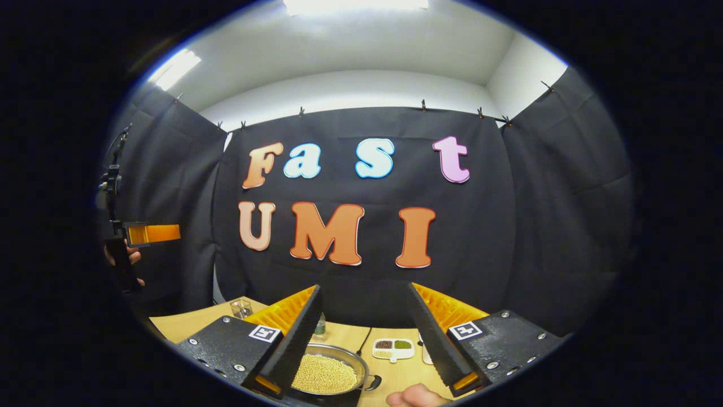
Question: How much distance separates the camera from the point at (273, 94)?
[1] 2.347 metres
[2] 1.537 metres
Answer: 2

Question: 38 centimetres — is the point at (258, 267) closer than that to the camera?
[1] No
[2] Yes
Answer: 1

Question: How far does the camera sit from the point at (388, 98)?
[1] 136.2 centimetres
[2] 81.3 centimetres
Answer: 1

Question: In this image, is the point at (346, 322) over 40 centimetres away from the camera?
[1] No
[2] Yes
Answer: 2

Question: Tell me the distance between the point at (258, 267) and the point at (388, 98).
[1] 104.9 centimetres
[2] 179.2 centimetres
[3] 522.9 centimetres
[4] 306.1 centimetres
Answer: 2

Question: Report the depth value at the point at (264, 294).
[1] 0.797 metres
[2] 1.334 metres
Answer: 1

